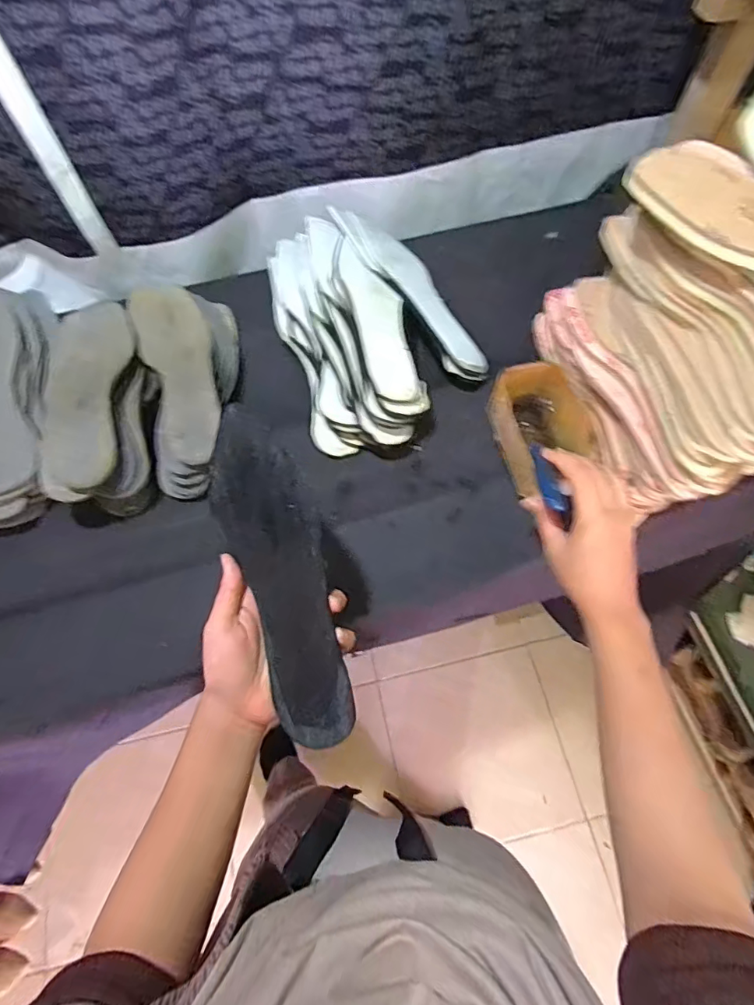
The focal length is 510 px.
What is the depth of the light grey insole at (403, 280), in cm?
60.7
